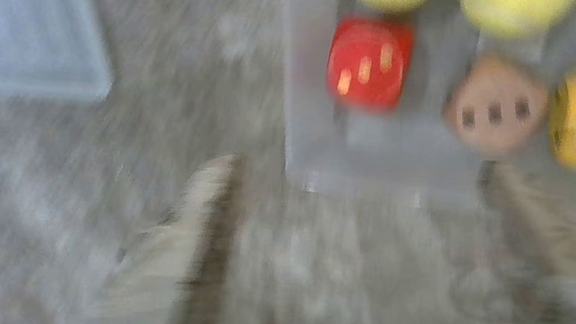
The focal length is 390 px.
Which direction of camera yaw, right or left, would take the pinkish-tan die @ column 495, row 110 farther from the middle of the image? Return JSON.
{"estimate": "left"}

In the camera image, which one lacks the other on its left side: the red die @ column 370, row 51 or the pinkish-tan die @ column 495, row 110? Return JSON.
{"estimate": "the red die"}

